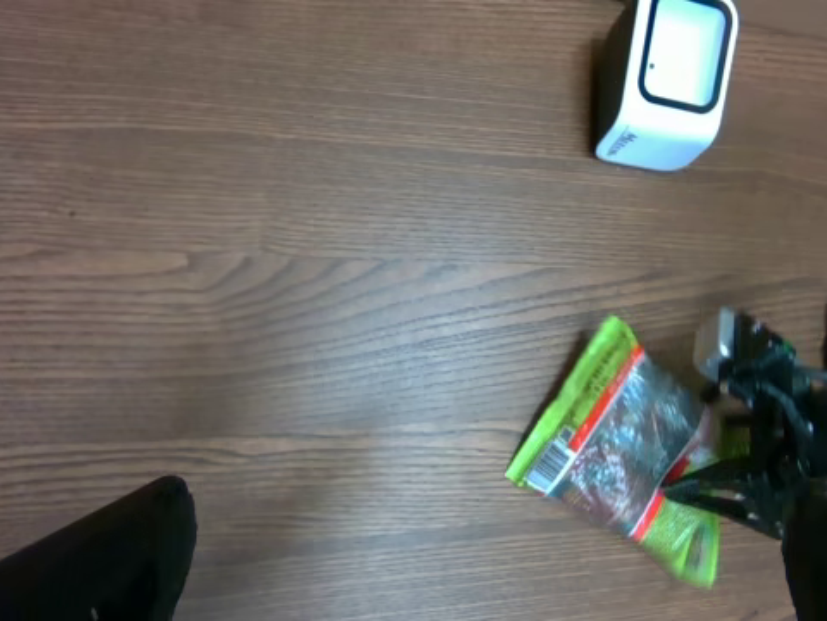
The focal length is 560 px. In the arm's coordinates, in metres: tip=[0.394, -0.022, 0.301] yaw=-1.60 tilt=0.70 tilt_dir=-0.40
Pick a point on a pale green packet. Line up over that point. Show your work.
Pale green packet: at (622, 425)
Going straight down, the gripper lands at: (348, 438)
Offset right in the picture ≈ 0.191 m
Offset up in the picture ≈ 0.011 m
Picture right, in the arm's axes = (cos(yaw), sin(yaw)) = (cos(-1.60), sin(-1.60)) = (-0.029, -1.000)
Picture up, in the arm's axes = (-sin(yaw), cos(yaw)) = (1.000, -0.029)
Move = offset right · picture right + offset up · picture up = 0.191 · (-0.029, -1.000) + 0.011 · (1.000, -0.029) = (0.005, -0.191) m
New position = tip + move = (0.394, -0.022) + (0.005, -0.191) = (0.399, -0.213) m
Length of the move = √(0.005² + (-0.191)²) = 0.191 m
Lined up to begin with (within 0.02 m)? 0.191 ≥ 0.02, so no
